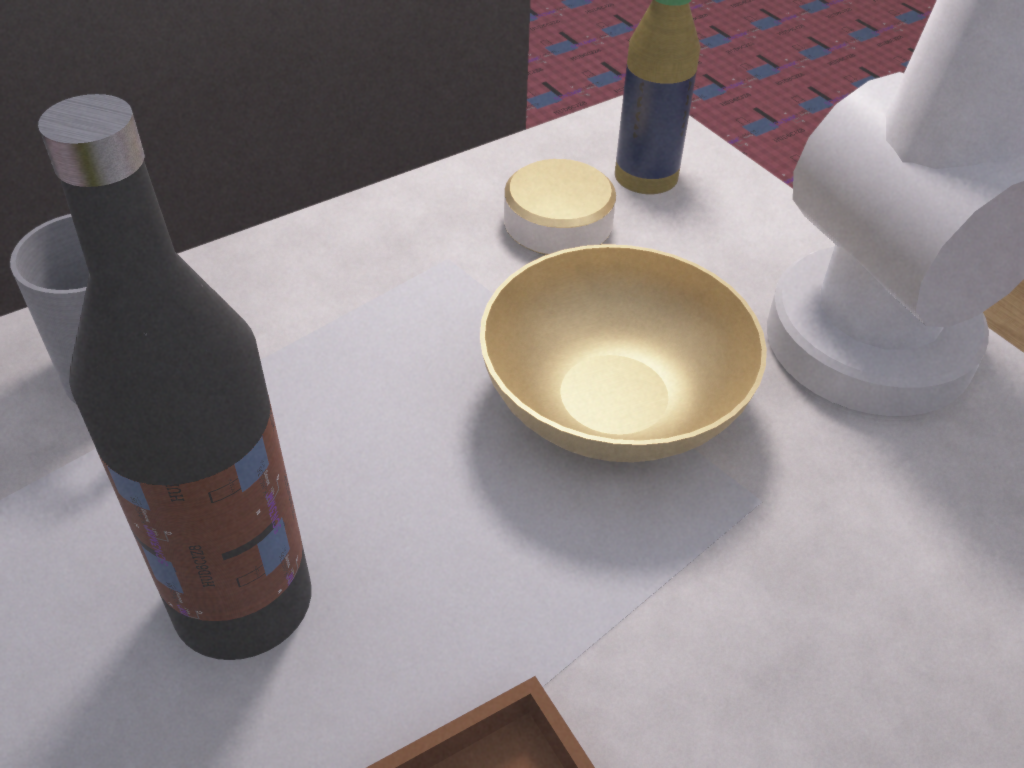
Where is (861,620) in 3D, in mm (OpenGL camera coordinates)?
(192, -130, -556)

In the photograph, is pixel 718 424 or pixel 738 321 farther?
pixel 738 321

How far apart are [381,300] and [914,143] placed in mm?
364

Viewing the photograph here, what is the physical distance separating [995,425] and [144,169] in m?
0.55

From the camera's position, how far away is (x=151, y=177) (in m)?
0.94

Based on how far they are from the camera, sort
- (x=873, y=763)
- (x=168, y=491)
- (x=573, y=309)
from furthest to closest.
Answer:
(x=573, y=309)
(x=873, y=763)
(x=168, y=491)

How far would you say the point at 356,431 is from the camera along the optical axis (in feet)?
2.10

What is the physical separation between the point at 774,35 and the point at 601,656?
2196 mm

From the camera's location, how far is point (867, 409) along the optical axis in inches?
25.73

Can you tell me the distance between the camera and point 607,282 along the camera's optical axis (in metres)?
0.69

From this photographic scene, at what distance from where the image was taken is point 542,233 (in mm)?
746

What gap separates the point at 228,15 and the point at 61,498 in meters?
0.48

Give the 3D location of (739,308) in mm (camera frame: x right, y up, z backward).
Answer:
(146, 49, -650)

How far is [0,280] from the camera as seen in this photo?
36.23 inches

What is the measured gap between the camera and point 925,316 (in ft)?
1.95

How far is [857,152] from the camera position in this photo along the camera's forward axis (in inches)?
23.38

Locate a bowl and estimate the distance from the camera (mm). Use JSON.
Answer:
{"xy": [622, 351], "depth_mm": 688}

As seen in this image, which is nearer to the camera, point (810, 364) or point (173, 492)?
point (173, 492)
